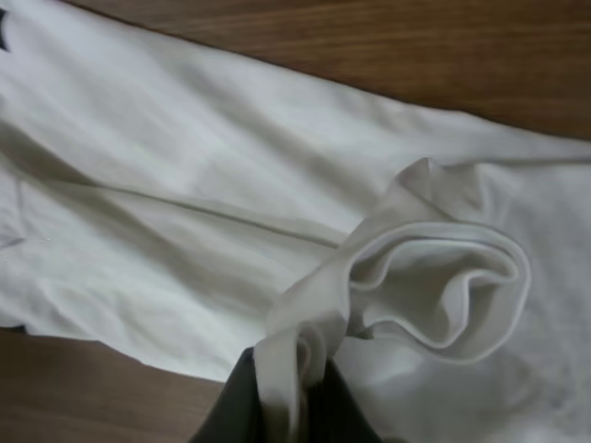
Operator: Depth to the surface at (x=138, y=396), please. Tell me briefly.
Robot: Relative to the camera, the surface at (x=138, y=396) sits at a depth of 246 mm.
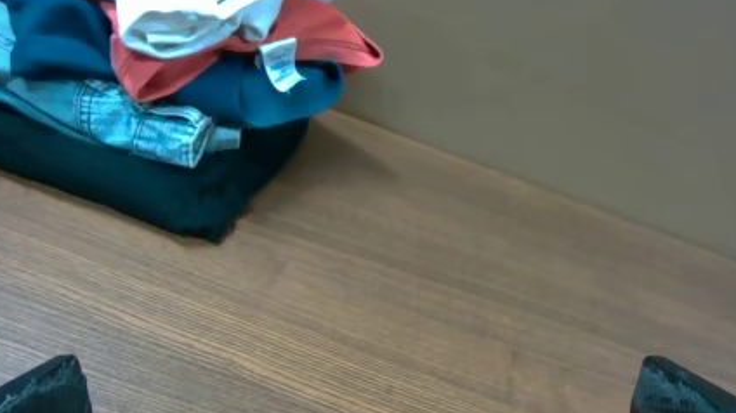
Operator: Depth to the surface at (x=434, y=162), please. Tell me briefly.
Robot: Relative to the camera, the surface at (x=434, y=162) sits at a depth of 597 mm.
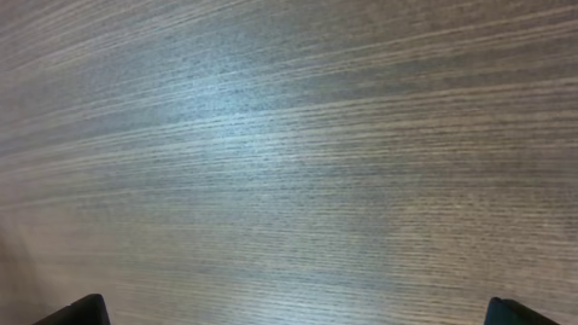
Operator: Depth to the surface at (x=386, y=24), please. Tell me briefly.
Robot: Relative to the camera, the surface at (x=386, y=24) sits at a depth of 178 mm.
